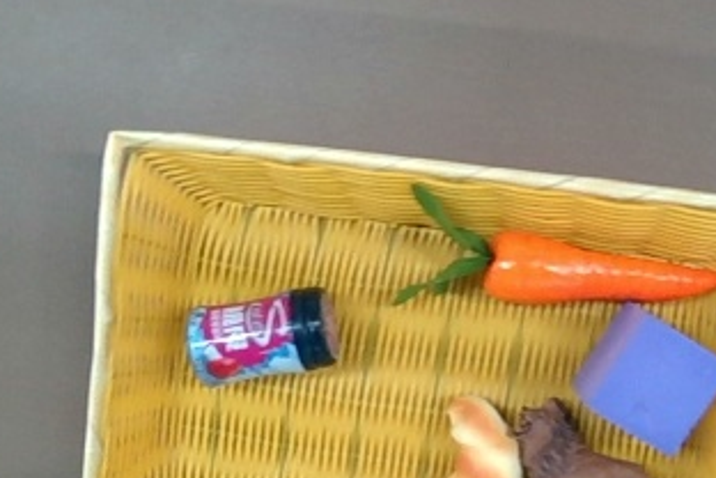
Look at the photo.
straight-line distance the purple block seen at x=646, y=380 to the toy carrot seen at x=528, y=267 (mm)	92
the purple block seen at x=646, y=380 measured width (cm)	7.1
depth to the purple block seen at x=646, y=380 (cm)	49.1
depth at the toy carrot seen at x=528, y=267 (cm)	51.1
